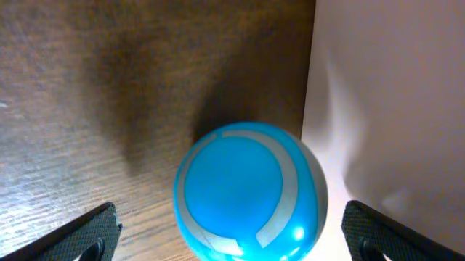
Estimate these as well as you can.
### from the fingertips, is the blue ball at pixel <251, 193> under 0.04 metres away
yes

